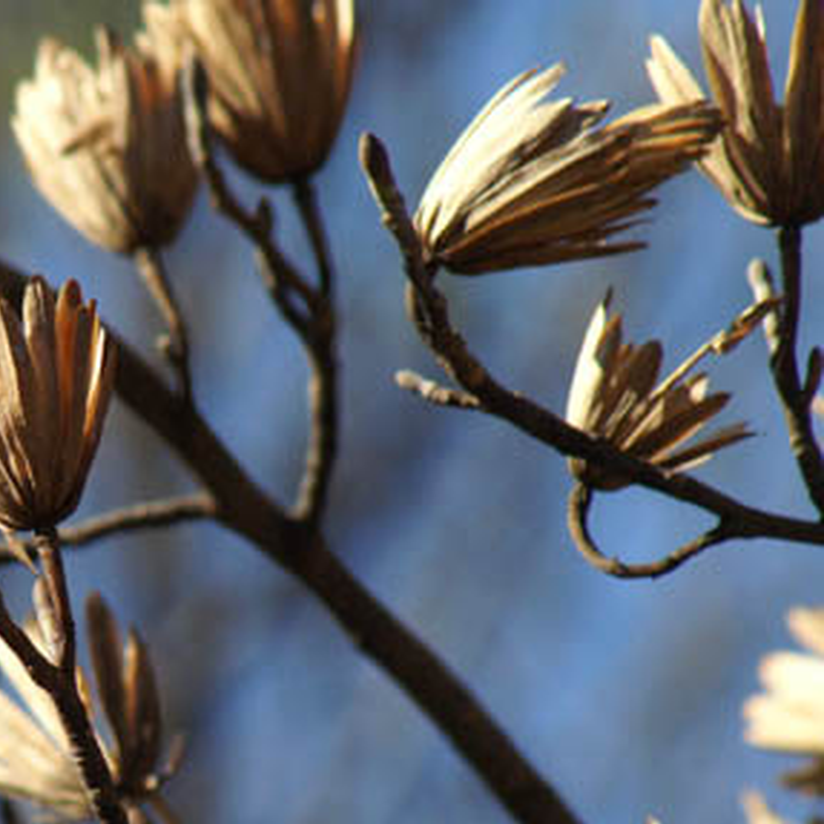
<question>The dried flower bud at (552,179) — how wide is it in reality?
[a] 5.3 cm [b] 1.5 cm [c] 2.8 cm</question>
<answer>c</answer>
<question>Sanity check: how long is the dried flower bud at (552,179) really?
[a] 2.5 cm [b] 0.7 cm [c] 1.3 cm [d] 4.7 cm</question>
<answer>d</answer>
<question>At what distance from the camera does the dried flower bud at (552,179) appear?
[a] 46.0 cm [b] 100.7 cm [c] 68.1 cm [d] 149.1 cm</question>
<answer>a</answer>
